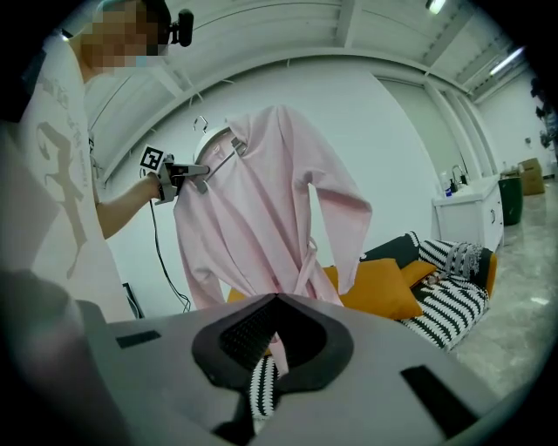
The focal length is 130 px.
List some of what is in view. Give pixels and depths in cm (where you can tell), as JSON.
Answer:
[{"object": "orange sofa", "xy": [384, 292], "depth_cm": 46.1}, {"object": "whole garment", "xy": [261, 192]}]

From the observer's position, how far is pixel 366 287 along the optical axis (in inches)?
20.17

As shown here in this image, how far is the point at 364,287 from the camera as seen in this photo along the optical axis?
51.7 cm

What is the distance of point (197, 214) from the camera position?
33.3cm

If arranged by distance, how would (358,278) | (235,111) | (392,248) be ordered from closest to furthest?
(358,278) < (392,248) < (235,111)

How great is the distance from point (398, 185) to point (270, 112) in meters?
1.077

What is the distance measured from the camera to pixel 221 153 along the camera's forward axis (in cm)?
32.7

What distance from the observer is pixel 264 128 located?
0.915ft

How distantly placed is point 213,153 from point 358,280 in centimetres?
78.7

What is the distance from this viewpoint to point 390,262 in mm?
589

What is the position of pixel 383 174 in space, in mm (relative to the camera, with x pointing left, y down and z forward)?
(-784, -380, 810)

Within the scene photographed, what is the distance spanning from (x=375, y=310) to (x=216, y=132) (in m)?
0.852

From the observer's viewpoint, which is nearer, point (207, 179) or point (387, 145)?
point (207, 179)

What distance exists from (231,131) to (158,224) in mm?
1156

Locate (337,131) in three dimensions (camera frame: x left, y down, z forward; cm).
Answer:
(-45.4, -72.6, 84.6)

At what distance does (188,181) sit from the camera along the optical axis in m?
0.331

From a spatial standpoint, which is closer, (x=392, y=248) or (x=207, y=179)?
(x=207, y=179)

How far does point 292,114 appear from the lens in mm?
259
